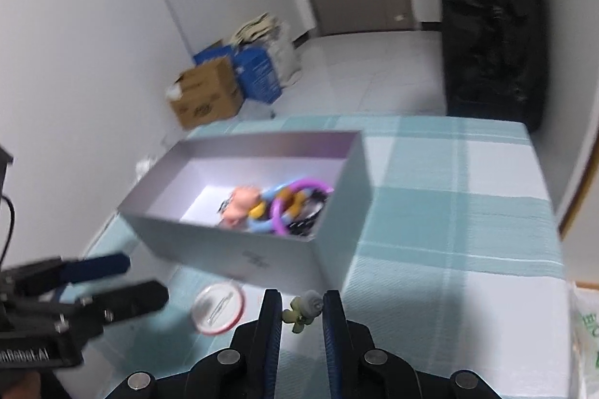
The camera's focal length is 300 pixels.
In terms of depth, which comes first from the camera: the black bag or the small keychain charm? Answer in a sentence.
The small keychain charm is closest.
